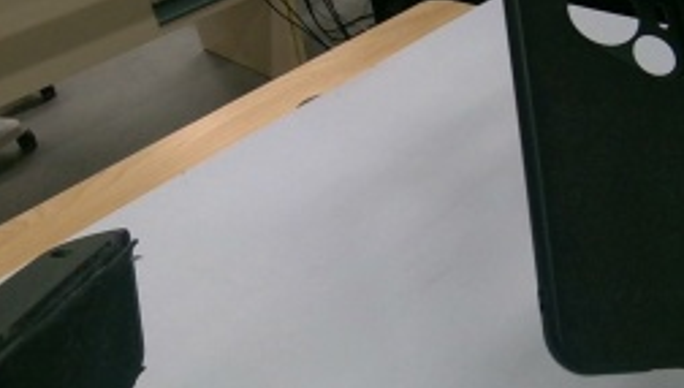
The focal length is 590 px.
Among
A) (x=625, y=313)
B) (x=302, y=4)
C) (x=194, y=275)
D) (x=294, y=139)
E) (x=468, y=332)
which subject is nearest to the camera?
(x=625, y=313)

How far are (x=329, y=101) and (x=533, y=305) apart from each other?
0.27 meters

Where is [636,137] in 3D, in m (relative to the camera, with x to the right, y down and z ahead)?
(0.103, -0.020, 0.203)

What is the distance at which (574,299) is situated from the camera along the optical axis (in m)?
0.18

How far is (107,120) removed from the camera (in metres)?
1.88

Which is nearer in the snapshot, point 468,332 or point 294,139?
point 468,332

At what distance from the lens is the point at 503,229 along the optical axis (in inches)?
13.74

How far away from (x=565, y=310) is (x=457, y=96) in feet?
1.06

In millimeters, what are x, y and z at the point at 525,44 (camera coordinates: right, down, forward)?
(65, -53, 208)

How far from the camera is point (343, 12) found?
2074 millimetres

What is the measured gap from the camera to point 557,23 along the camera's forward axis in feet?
0.70

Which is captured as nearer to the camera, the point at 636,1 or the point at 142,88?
the point at 636,1

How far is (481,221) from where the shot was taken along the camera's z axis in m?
0.36

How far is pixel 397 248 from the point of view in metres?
0.35

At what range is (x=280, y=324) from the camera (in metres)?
0.32

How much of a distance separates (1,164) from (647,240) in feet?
6.34

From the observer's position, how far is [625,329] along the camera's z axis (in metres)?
0.18

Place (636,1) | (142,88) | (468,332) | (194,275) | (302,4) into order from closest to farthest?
(636,1) < (468,332) < (194,275) < (302,4) < (142,88)

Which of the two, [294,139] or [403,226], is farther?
[294,139]

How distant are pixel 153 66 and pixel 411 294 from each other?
6.662ft

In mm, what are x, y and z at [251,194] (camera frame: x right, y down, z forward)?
(-64, 0, 416)

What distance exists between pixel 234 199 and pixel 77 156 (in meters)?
1.50
